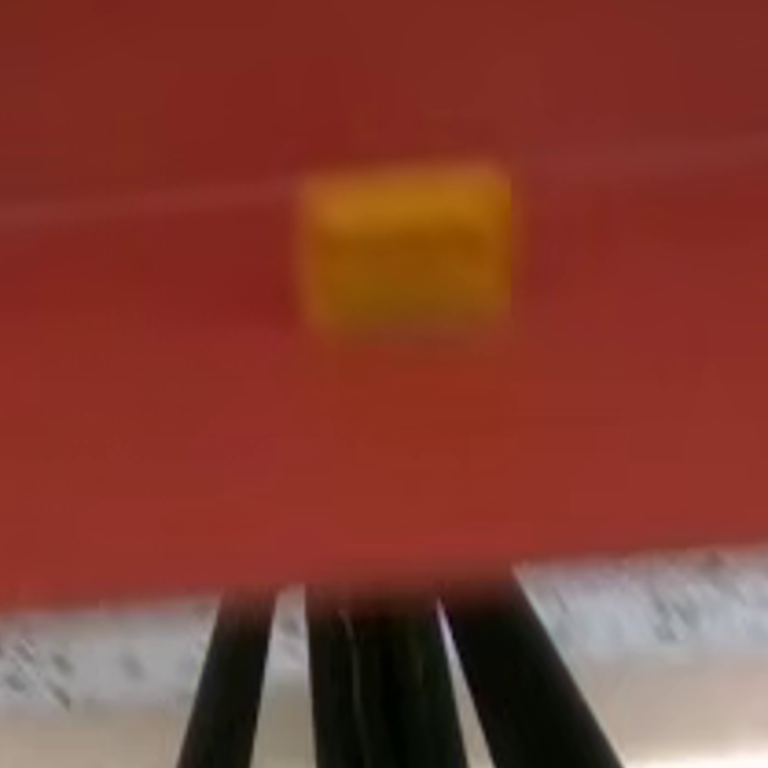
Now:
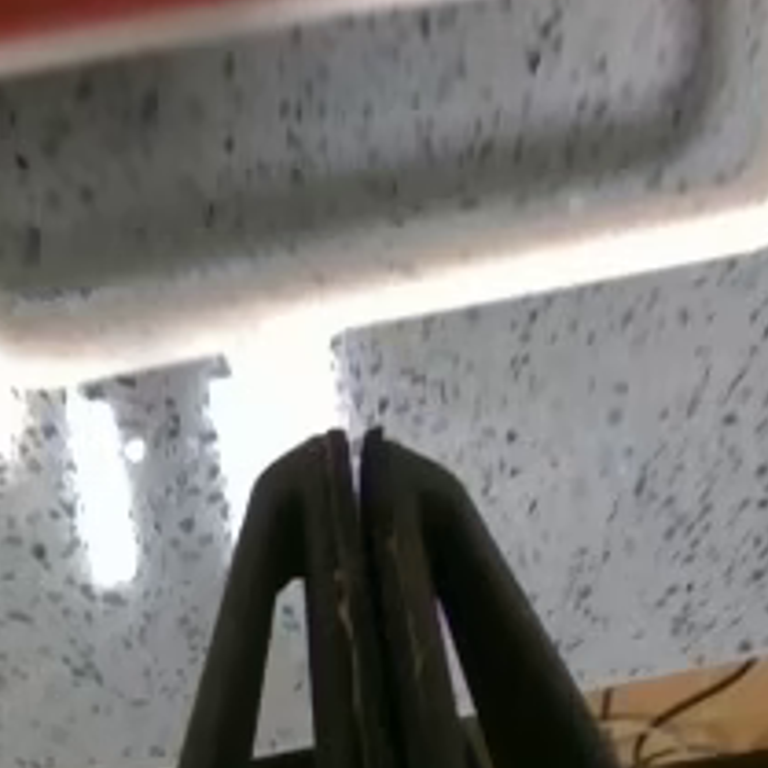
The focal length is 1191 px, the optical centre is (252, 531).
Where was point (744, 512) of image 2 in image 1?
out of view
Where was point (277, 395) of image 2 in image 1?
out of view
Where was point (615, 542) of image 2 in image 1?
out of view
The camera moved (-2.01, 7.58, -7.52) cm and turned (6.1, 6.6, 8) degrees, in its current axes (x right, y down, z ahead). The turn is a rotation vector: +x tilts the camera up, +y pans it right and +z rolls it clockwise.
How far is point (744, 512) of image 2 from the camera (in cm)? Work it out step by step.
Same point in image 1: out of view, so can't triangulate
Depth by eye ≈ 26.1 cm
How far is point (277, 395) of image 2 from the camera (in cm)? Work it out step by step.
Same point in image 1: out of view, so can't triangulate
Depth by eye ≈ 22.9 cm
